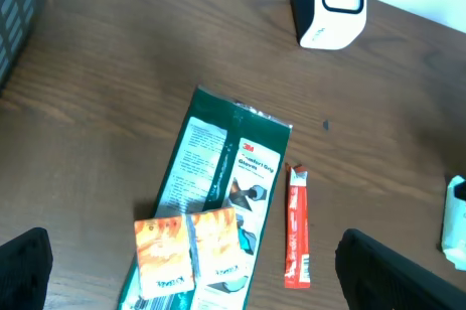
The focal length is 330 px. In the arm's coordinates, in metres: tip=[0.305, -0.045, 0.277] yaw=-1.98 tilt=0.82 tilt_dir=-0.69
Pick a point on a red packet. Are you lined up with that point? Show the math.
Red packet: pixel (297, 248)
Going straight down, the gripper lands at: (115, 241)
Gap right in the picture ≈ 0.217 m
Gap up in the picture ≈ -0.006 m
Picture right, in the arm's axes = (cos(yaw), sin(yaw)) = (cos(-1.98), sin(-1.98)) = (-0.398, -0.917)
Picture up, in the arm's axes = (-sin(yaw), cos(yaw)) = (0.917, -0.398)
Move = gap right × picture right + gap up × picture up = 0.217 × (-0.398, -0.917) + (-0.006) × (0.917, -0.398) = (-0.092, -0.197) m
New position = tip + move = (0.305, -0.045) + (-0.092, -0.197) = (0.213, -0.242) m
Distance to move = √((-0.092)² + (-0.197)²) = 0.217 m
Lined up (within 0.02 m)? 0.217 ≥ 0.02, so no
